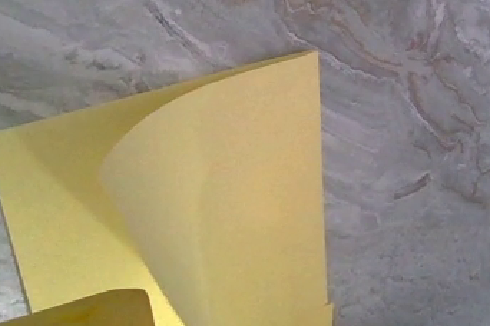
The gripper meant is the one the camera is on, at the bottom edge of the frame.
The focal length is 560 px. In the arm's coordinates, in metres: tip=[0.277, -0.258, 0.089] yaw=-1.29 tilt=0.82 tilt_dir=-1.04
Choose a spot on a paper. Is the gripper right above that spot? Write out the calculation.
Paper: pixel (212, 159)
Spot straight below the gripper: (125, 195)
Error right in the picture ≈ 0.026 m
Error up in the picture ≈ 0.003 m
Picture right, in the arm's axes = (cos(yaw), sin(yaw)) = (cos(-1.29), sin(-1.29)) = (0.277, -0.961)
Picture up, in the arm's axes = (-sin(yaw), cos(yaw)) = (0.961, 0.277)
Move = error right * picture right + error up * picture up = 0.026 * (0.277, -0.961) + 0.003 * (0.961, 0.277) = (0.010, -0.024) m
Goal = tip + move = (0.277, -0.258) + (0.010, -0.024) = (0.287, -0.282) m
Distance to move = sqrt(0.010^2 + (-0.024)^2) = 0.026 m
Lined up (within 0.02 m)? 0.026 >= 0.02, so no
